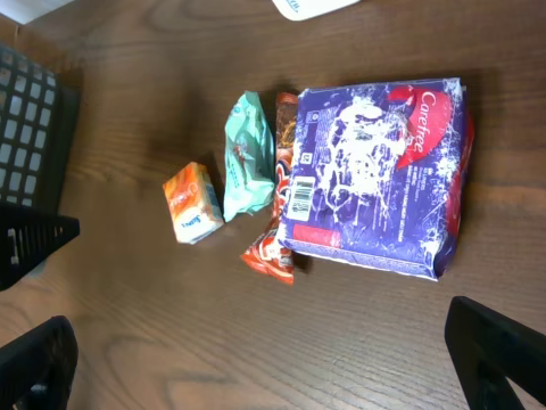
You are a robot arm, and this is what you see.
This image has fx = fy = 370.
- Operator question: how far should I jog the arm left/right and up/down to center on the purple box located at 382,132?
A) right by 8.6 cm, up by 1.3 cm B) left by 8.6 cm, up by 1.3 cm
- A) right by 8.6 cm, up by 1.3 cm
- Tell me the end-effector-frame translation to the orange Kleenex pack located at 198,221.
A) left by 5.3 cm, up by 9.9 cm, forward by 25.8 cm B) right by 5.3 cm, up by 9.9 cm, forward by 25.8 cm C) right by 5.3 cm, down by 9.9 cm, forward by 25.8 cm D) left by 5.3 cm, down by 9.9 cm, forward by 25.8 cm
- D) left by 5.3 cm, down by 9.9 cm, forward by 25.8 cm
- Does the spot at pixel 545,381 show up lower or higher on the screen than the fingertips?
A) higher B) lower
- B) lower
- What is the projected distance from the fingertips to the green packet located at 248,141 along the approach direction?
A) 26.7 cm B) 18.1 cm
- A) 26.7 cm
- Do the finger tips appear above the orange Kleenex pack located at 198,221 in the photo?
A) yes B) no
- B) no
